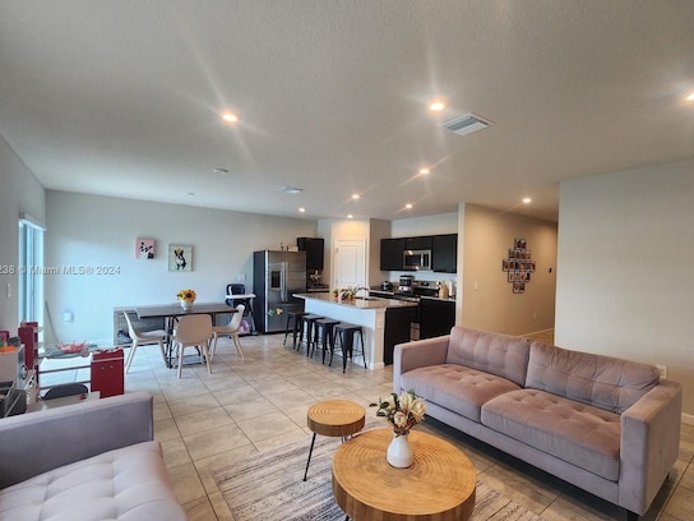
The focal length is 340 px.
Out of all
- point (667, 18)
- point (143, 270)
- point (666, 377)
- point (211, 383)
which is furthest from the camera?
point (143, 270)

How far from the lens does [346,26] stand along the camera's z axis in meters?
1.65

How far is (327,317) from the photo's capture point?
19.4 ft

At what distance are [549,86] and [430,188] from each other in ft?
9.29

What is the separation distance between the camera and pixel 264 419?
334 centimetres

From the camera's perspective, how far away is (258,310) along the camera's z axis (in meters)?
7.56

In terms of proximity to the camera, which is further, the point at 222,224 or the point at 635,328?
the point at 222,224

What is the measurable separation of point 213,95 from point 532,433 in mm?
3126

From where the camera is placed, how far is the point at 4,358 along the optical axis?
2.66 meters

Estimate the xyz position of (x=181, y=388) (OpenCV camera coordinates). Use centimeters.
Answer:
(-196, 155, 419)

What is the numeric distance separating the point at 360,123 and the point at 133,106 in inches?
64.6

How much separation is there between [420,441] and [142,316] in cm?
421

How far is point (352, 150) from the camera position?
132 inches

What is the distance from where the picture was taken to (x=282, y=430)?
310 centimetres

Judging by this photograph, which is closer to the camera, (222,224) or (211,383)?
(211,383)

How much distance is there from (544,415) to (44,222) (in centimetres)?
716

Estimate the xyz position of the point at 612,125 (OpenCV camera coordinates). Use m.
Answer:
(2.02, -1.02, 2.54)

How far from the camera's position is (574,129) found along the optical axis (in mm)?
2646

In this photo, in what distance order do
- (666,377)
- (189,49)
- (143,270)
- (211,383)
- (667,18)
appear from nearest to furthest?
1. (667,18)
2. (189,49)
3. (666,377)
4. (211,383)
5. (143,270)

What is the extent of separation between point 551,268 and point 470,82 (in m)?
7.05

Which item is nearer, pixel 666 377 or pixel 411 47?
pixel 411 47

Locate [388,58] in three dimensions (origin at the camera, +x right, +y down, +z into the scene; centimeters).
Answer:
(23, -108, 187)

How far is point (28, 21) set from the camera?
172 centimetres
